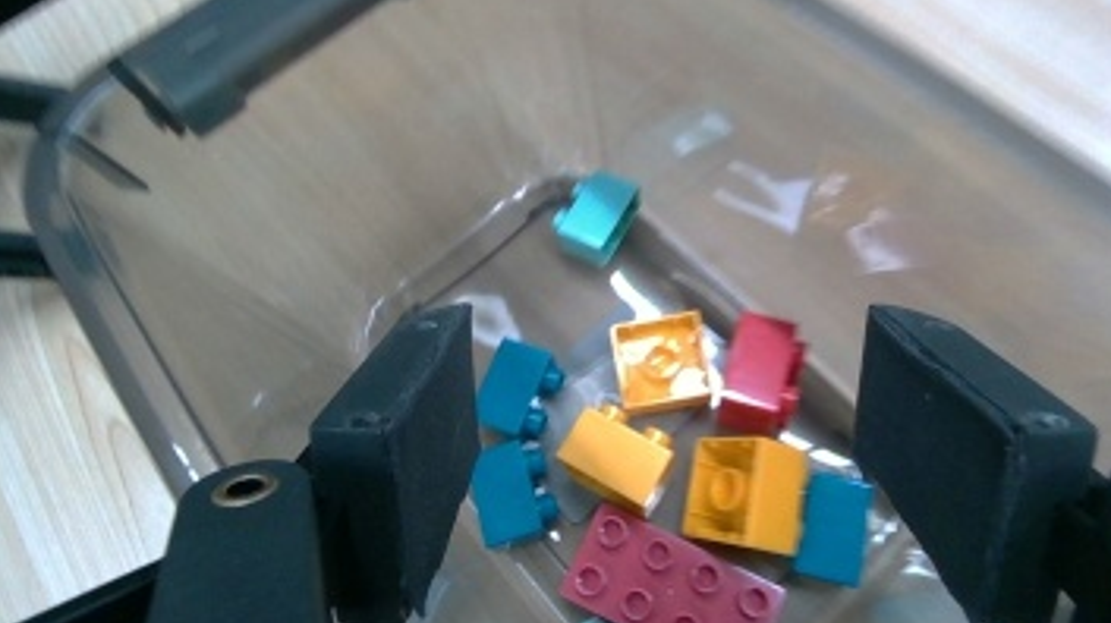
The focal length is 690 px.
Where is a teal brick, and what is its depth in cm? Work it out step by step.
Position in the image: (599, 218)
Edge pixels: (575, 256), (614, 177)
Span in pixels = sqrt((614 - 575)**2 + (256 - 177)**2) = 88 px
Physical span ~ 3.5 cm
Distance from the camera = focal length * physical span / span in pixels = 690 * 3.5 / 88 = 27.4 cm
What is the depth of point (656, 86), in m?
0.221
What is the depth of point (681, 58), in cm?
20.0
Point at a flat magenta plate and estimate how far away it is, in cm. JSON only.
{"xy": [671, 593], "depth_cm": 21.0}
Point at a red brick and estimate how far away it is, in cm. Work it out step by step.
Position in the image: (763, 372)
Edge pixels: (754, 431), (770, 319)
Span in pixels = sqrt((770 - 754)**2 + (431 - 319)**2) = 113 px
Physical span ~ 3.7 cm
Distance from the camera = focal length * physical span / span in pixels = 690 * 3.7 / 113 = 22.6 cm
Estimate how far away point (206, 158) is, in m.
0.196
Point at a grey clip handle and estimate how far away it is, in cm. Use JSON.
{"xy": [278, 20], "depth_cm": 18.9}
